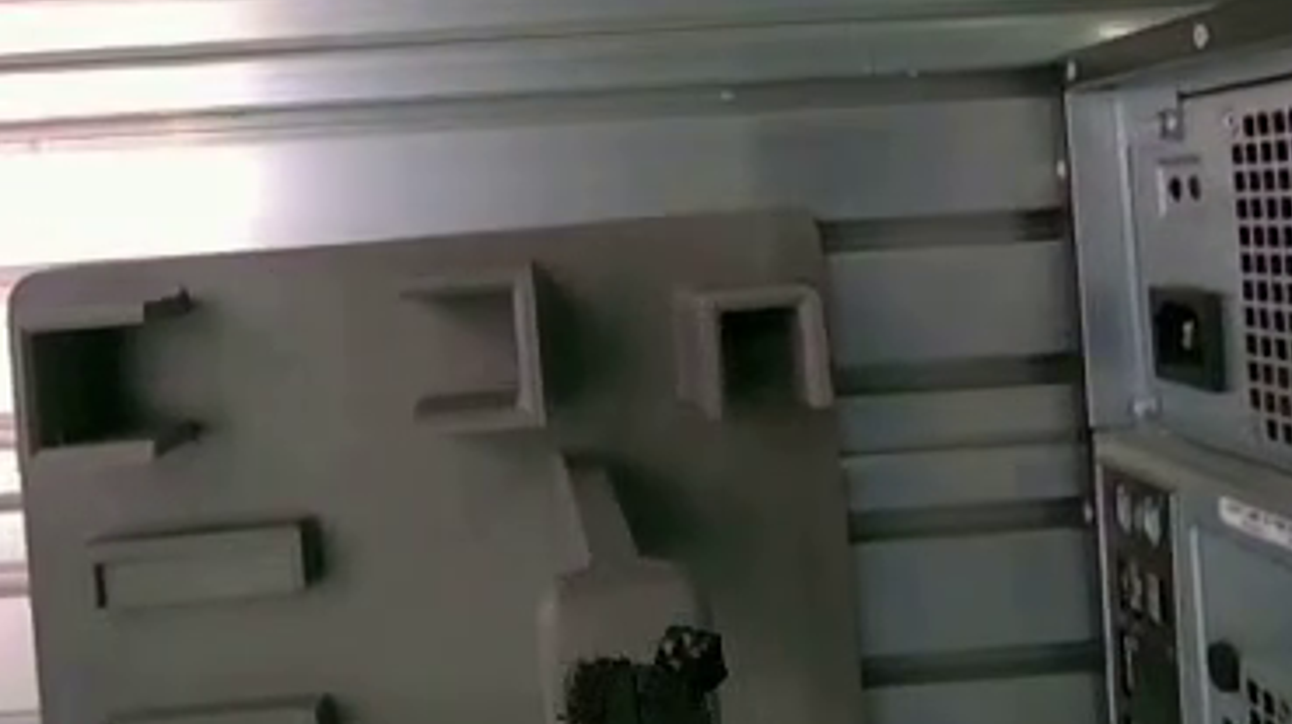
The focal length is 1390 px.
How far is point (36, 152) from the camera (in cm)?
37.6
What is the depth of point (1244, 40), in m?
0.28
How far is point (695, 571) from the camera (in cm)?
36.9
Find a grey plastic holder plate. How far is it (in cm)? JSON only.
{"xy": [323, 473], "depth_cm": 36.7}
